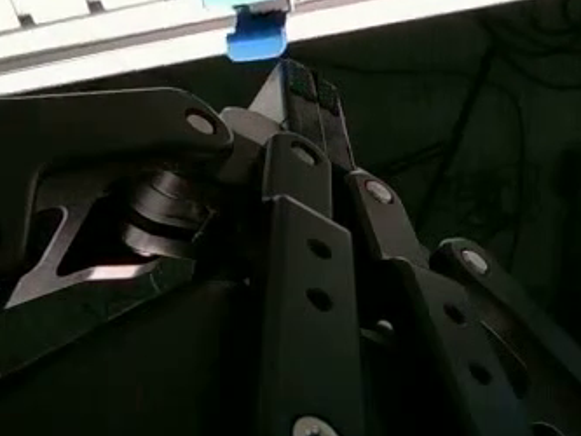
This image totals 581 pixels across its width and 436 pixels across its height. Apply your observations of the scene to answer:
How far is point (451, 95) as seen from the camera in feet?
4.290

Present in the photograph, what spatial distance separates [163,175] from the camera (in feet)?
0.356

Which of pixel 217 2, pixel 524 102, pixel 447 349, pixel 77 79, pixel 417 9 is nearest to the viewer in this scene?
pixel 447 349

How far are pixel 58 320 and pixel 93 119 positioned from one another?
168.7 centimetres

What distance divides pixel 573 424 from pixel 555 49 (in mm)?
1280

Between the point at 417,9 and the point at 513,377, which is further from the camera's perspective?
the point at 417,9

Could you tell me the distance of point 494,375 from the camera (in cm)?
9.0

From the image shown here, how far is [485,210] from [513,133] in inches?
7.20

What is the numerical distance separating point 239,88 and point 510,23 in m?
0.503

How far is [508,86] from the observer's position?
129.9 centimetres

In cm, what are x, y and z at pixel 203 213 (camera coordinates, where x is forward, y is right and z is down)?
(11.4, -1.5, -0.1)

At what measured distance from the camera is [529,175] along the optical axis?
1.417 m

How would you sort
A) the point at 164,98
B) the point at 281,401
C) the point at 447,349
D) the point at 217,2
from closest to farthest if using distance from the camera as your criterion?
the point at 281,401, the point at 447,349, the point at 164,98, the point at 217,2

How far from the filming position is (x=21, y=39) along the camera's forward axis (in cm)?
35.8

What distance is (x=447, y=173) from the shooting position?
141.2 centimetres

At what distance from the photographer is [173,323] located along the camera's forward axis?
0.083 meters

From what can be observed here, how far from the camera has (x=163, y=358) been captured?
0.078 m

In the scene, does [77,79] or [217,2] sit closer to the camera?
[217,2]

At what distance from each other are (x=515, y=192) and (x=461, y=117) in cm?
21.8

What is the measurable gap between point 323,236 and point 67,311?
166.6 cm

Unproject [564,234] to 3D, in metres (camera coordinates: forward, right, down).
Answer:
(1.506, 0.579, 0.033)

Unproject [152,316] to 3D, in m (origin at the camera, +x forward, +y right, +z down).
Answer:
(0.082, -0.016, 0.012)

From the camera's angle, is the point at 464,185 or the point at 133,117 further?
the point at 464,185
